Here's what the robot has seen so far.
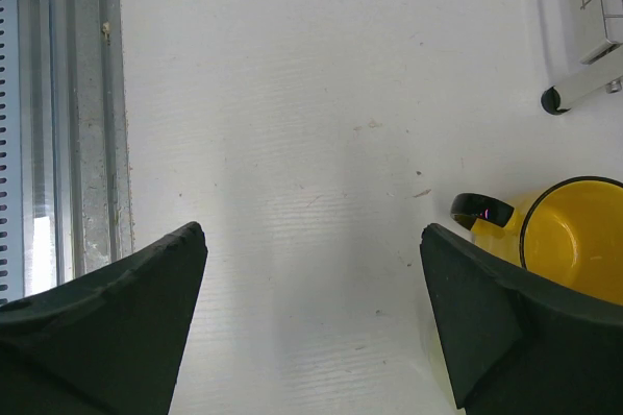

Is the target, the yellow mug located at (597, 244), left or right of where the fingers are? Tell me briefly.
Right, that's it.
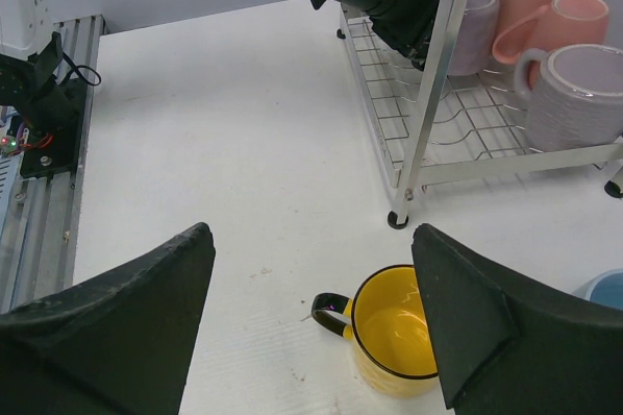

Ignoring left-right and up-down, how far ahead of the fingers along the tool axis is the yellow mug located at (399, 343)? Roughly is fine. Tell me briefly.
Approximately 4 centimeters.
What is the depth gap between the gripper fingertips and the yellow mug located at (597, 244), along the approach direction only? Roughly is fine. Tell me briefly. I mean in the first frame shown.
The yellow mug located at (597, 244): 7 centimeters.
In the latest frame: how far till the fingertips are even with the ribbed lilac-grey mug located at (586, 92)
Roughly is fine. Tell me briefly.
About 23 centimeters along the axis.
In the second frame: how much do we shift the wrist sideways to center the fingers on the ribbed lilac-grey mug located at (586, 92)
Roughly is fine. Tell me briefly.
Maybe 26 centimeters to the right.
